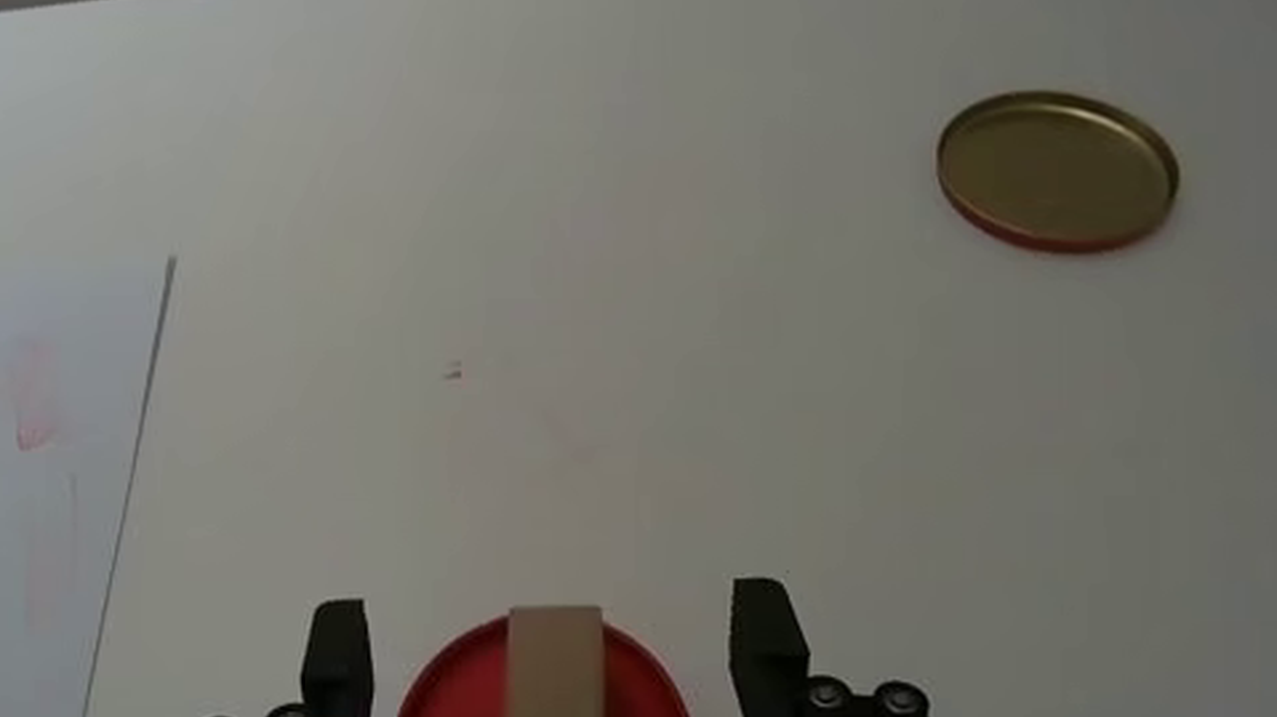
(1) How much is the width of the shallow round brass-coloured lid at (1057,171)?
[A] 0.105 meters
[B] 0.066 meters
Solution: [B]
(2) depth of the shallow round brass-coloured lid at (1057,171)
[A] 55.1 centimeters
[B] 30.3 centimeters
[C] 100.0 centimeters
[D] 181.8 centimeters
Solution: [B]
